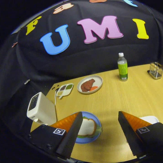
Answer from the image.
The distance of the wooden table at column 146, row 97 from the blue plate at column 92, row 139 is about 345 millimeters.
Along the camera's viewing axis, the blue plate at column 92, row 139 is 208 millimeters out.
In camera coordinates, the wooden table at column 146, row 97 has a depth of 257 millimeters.
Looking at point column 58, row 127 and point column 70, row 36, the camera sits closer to point column 58, row 127.
